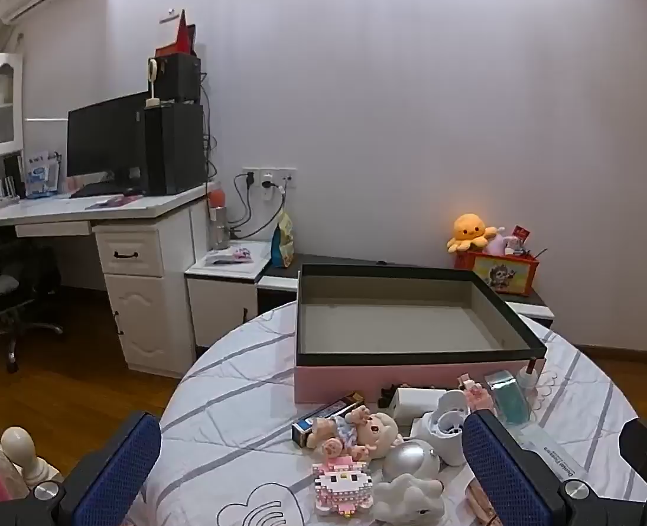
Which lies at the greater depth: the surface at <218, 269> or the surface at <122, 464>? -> surface at <218, 269>
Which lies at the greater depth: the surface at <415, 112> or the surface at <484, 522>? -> surface at <415, 112>
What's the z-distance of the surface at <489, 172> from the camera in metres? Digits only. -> 1.43
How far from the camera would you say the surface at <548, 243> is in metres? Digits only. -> 1.49
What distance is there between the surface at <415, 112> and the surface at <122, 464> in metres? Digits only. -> 1.56
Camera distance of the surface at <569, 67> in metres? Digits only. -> 1.19
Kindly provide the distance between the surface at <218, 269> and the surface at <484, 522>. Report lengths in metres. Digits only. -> 1.31
